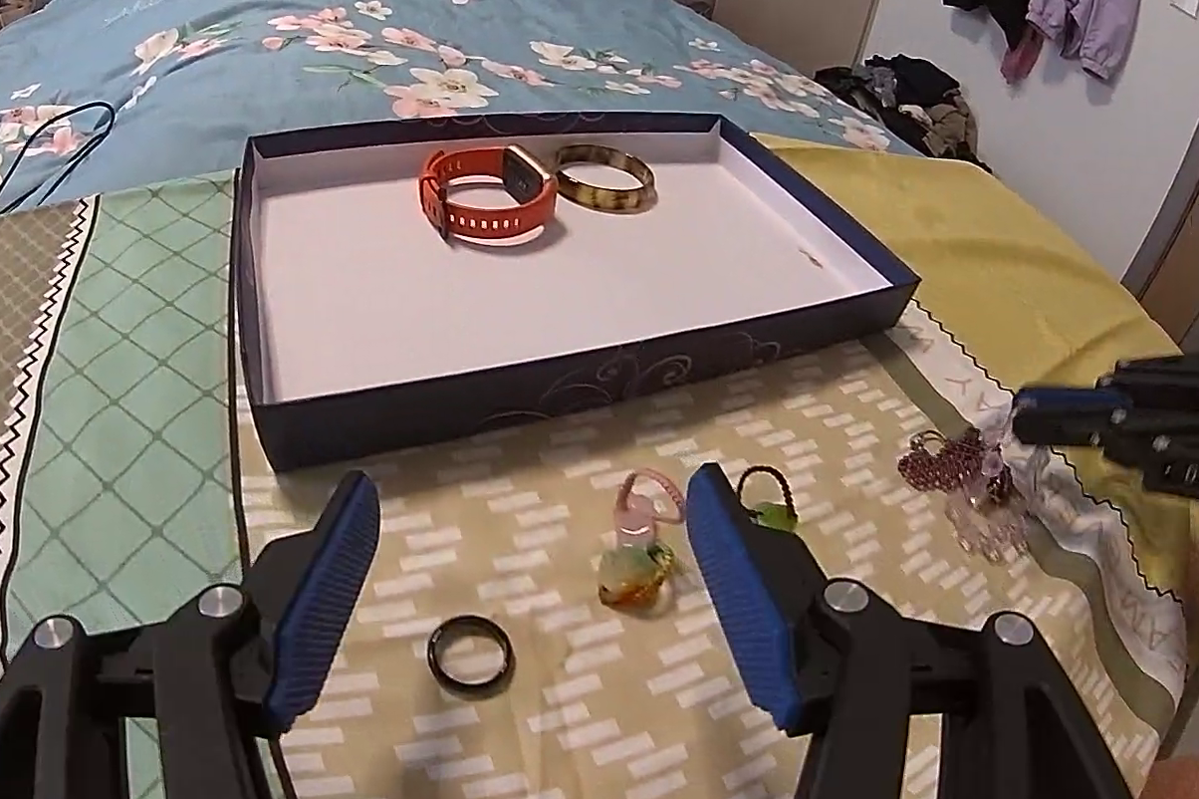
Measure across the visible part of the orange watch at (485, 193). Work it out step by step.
Real span ≈ 6.5 cm
Edges: (420, 198), (557, 189)
Apparent span = √((557 − 420)² + (198 − 189)²) = 137 px
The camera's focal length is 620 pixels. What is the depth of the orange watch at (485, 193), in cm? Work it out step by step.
Distance from the camera = focal length × real span / apparent span = 620 × 6.5 / 137 = 29.4 cm
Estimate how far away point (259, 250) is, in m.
0.258
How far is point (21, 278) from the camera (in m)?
0.225
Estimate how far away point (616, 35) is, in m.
0.983
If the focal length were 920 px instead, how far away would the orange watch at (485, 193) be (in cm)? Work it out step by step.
Distance from the camera = focal length × real span / apparent span = 920 × 6.5 / 137 = 43.6 cm
